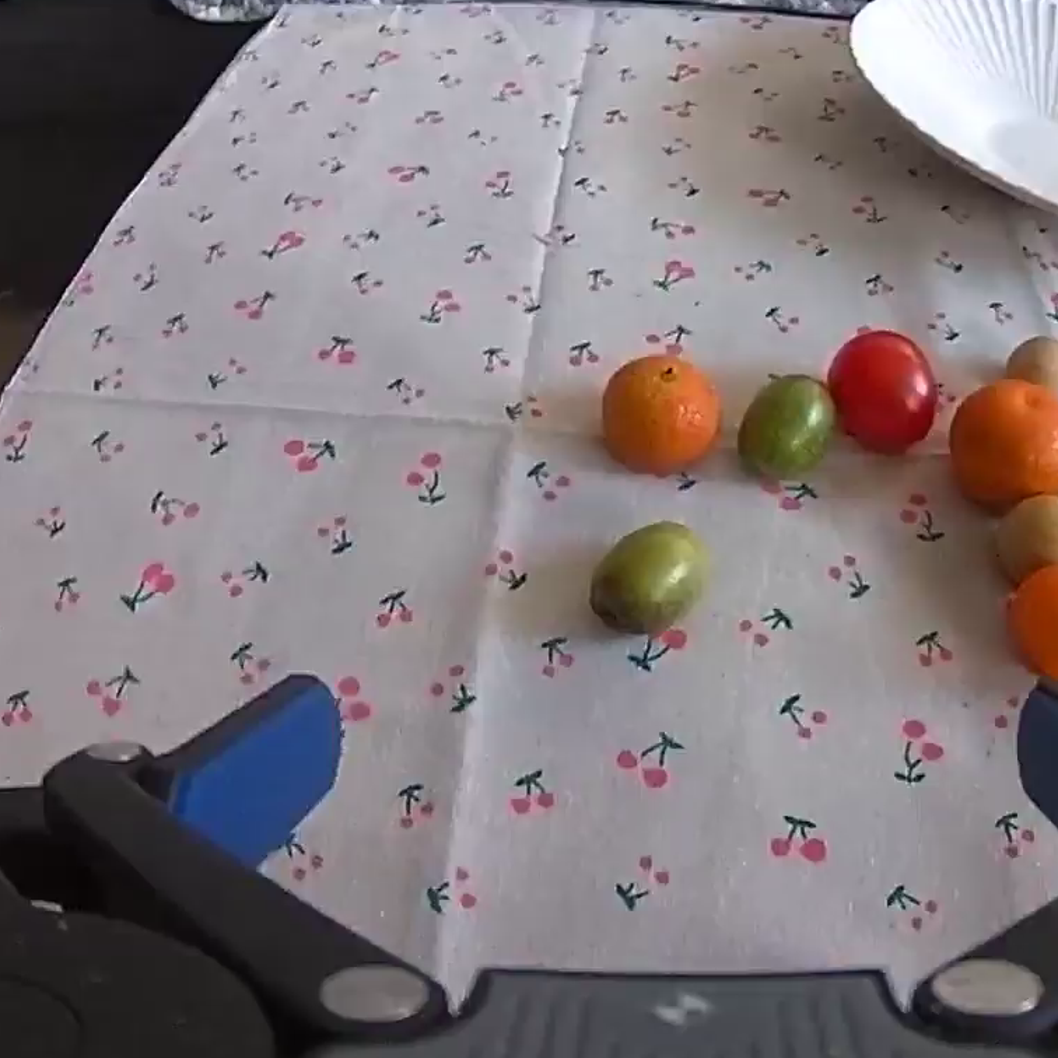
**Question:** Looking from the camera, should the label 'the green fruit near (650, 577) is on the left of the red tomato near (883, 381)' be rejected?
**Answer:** no

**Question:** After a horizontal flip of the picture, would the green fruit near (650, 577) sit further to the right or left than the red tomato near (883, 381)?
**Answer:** right

